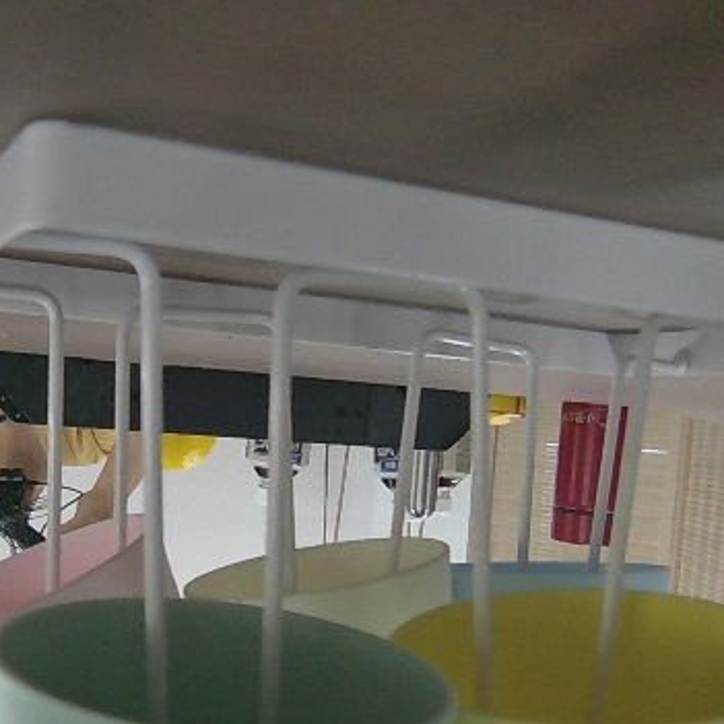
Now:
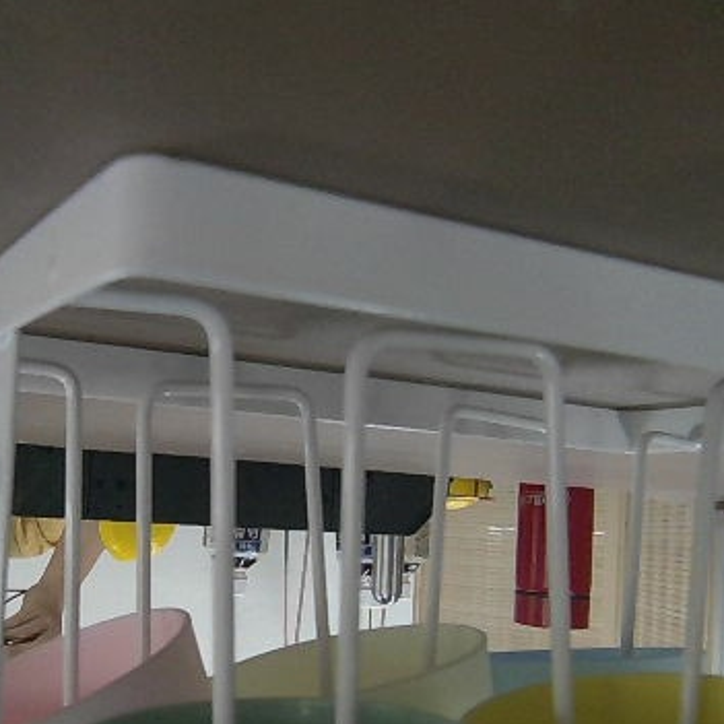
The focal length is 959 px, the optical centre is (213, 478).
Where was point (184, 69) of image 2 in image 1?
[52, 58]
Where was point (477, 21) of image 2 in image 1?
[271, 26]
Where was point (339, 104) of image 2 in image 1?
[193, 83]
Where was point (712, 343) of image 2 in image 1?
[607, 281]
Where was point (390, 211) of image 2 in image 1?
[281, 165]
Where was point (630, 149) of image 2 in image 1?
[463, 117]
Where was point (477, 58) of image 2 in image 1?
[288, 51]
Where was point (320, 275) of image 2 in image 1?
[212, 225]
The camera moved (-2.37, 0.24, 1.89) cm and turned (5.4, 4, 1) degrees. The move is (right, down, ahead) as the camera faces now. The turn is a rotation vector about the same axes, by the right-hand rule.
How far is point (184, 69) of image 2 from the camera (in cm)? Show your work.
Same point in image 1: (52, 58)
Lens distortion: small
Corrected for the turn = (52, 58) rotated by (-5.4, -4, -1) degrees = (-17, 160)
Disparity in x = -17 - 184 = -201 px
Pixels from centre = -17 - 213 = -230 px
Depth = (focal length · move right - pixels from centre · move ahead) / disparity = (959 · (-2.37) - (-230) · 1.89) / (-201) = (-2272.83 - (-434.7)) / (-201) = -1838.13 / (-201) = 9.1 cm
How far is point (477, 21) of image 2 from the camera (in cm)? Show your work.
Same point in image 1: (271, 26)
Lens distortion: small
Corrected for the turn = (271, 26) rotated by (-5.4, -4, -1) degrees = (196, 132)
Disparity in x = 196 - 477 = -281 px
Pixels from centre = 196 - 213 = -17 px
Depth = (focal length · move right - pixels from centre · move ahead) / disparity = (959 · (-2.37) - (-17) · 1.89) / (-281) = (-2272.83 - (-32.13)) / (-281) = -2240.7 / (-281) = 8.0 cm
